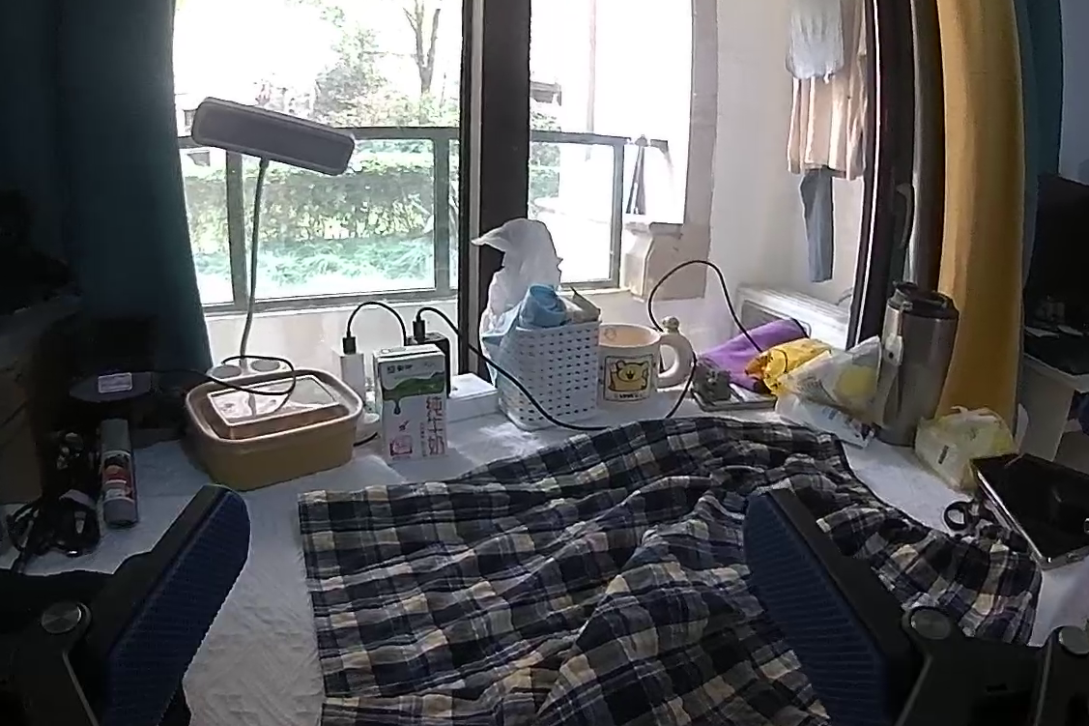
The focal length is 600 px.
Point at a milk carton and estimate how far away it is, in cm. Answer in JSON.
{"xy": [414, 406], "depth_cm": 56.1}
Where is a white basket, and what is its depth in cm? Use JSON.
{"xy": [552, 372], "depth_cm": 63.1}
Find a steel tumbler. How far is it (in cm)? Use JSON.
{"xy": [914, 363], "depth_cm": 51.4}
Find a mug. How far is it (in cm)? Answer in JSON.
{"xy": [639, 367], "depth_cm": 67.4}
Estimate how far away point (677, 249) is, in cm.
240.3
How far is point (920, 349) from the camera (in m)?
0.51
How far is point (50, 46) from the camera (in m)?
0.42
